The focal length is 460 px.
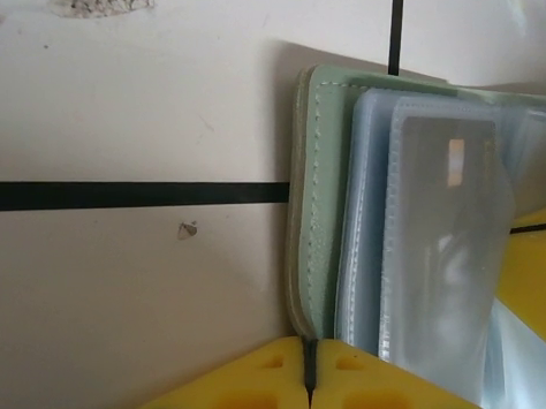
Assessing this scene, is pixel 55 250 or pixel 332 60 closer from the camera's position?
pixel 55 250

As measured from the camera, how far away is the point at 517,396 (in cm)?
13.8

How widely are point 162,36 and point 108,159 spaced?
0.070 feet

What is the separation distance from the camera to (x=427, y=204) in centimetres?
9.9

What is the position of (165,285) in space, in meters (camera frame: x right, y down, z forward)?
(-0.018, 0.013, 0.078)

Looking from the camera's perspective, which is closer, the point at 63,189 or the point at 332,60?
the point at 63,189

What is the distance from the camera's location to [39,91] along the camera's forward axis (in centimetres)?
6.4

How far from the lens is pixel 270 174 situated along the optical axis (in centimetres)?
8.8

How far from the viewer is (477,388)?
12.1cm

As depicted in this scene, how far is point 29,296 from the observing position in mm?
66

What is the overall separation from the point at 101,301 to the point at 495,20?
0.130 meters

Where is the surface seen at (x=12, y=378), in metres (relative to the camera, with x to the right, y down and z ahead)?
(-0.036, 0.024, 0.066)

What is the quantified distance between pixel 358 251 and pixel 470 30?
77mm

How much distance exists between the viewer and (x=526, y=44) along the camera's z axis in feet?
0.470

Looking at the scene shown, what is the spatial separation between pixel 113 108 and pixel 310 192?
1.49 inches

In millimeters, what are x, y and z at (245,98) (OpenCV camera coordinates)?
(-5, -19, 83)

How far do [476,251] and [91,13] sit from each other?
9.8 centimetres

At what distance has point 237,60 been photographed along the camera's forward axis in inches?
3.18

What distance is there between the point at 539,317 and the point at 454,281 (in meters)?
0.026

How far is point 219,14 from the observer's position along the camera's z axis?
78 millimetres
